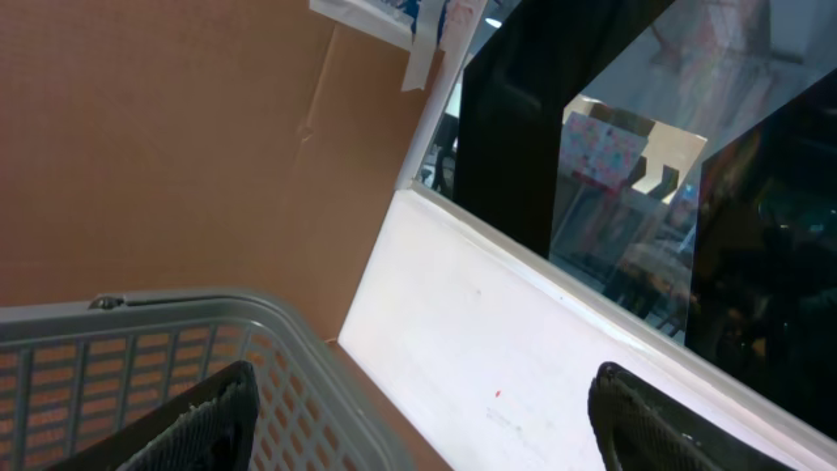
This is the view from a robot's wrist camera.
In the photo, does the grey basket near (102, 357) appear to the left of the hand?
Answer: yep
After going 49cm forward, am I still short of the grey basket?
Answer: nope
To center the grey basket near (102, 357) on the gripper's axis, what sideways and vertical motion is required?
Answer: 28.4cm to the left, then 19.0cm down
